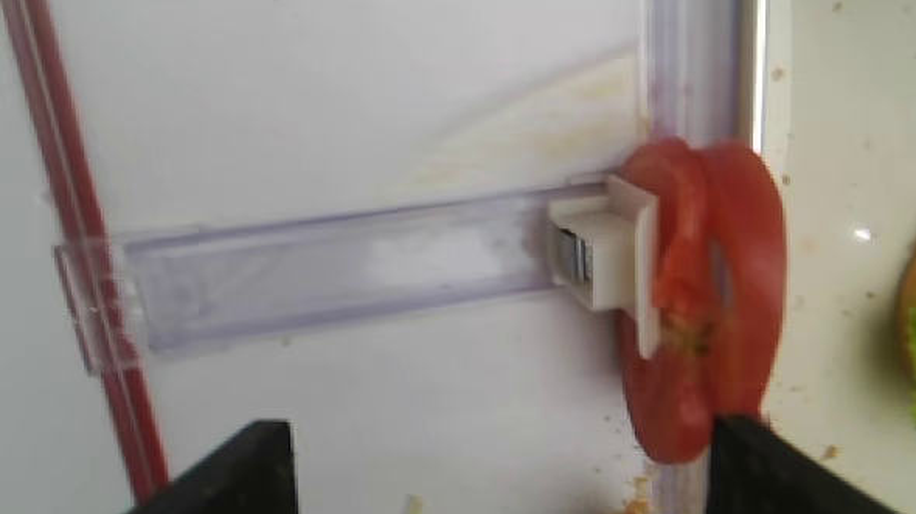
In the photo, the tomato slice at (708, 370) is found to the right of the gripper.
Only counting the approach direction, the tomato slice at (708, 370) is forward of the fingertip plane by 7.1 centimetres.
